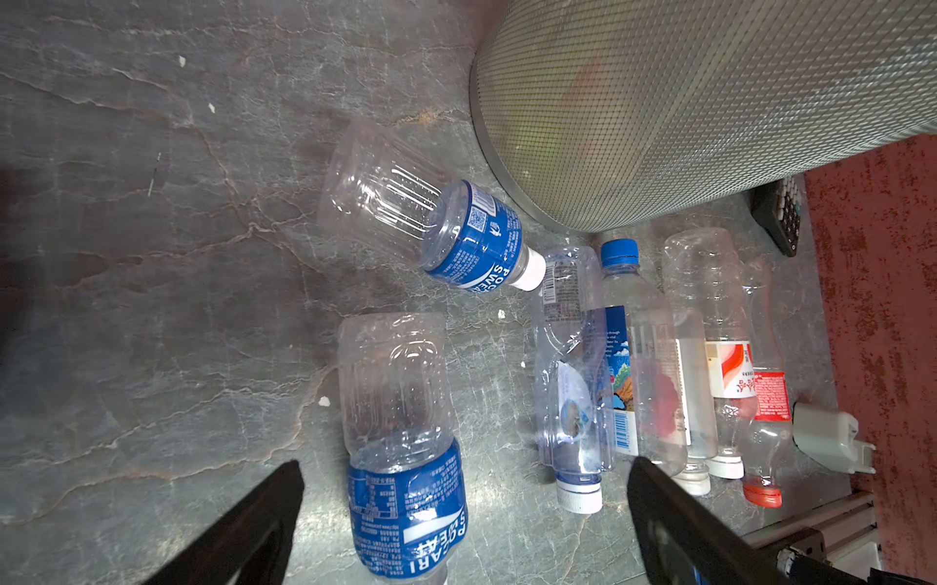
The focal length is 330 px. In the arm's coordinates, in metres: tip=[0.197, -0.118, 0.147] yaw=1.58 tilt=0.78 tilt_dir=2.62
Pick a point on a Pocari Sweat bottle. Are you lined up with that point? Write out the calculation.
Pocari Sweat bottle: pixel (405, 472)
Spot straight below the gripper: (371, 409)
Gap right in the picture ≈ 0.006 m
Gap up in the picture ≈ -0.021 m
Picture right, in the arm's axes = (cos(yaw), sin(yaw)) = (cos(1.58), sin(1.58)) = (-0.009, 1.000)
Picture up, in the arm's axes = (-sin(yaw), cos(yaw)) = (-1.000, -0.009)
Move = gap right × picture right + gap up × picture up = 0.006 × (-0.009, 1.000) + (-0.021) × (-1.000, -0.009) = (0.021, 0.006) m
Goal = tip + move = (0.197, -0.118) + (0.021, 0.006) = (0.218, -0.112) m
Distance to move = √(0.021² + 0.006²) = 0.022 m
Lined up (within 0.02 m)? 0.022 ≥ 0.02, so no
